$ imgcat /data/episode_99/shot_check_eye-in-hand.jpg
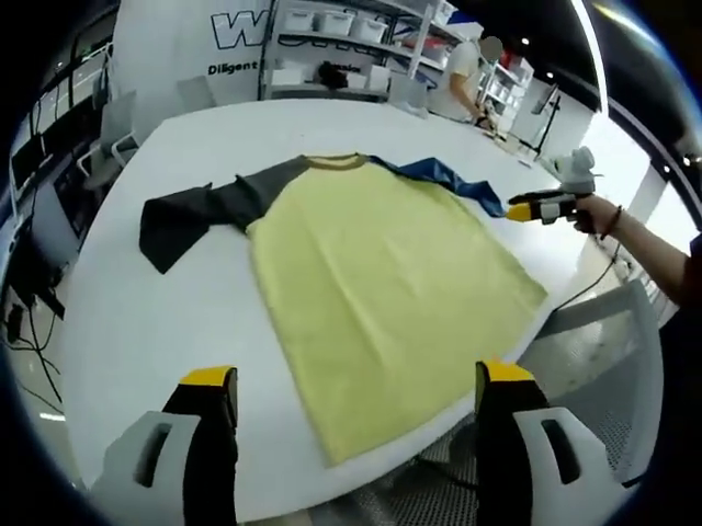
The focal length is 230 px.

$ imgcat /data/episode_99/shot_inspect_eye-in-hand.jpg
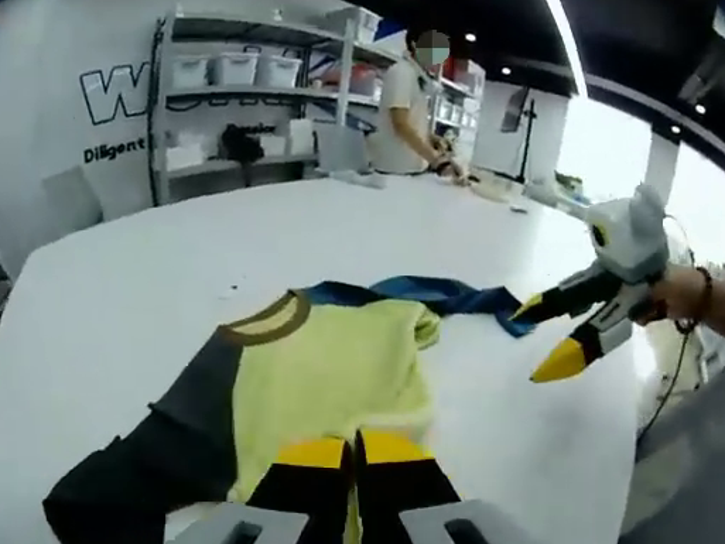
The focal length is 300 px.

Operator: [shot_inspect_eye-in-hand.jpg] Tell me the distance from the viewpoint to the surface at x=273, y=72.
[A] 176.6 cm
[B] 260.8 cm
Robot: [A] 176.6 cm
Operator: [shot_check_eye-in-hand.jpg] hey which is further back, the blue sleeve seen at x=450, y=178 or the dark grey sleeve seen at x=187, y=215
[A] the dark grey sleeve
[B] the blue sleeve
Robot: [B] the blue sleeve
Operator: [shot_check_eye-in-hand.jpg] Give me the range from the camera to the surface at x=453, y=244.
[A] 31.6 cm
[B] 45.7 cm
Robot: [A] 31.6 cm
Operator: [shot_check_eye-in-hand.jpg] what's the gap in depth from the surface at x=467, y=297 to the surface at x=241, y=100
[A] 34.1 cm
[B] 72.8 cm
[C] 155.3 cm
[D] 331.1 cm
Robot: [C] 155.3 cm
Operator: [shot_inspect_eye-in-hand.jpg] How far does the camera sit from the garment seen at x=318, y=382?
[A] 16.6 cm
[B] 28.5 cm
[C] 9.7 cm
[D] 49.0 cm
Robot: [B] 28.5 cm
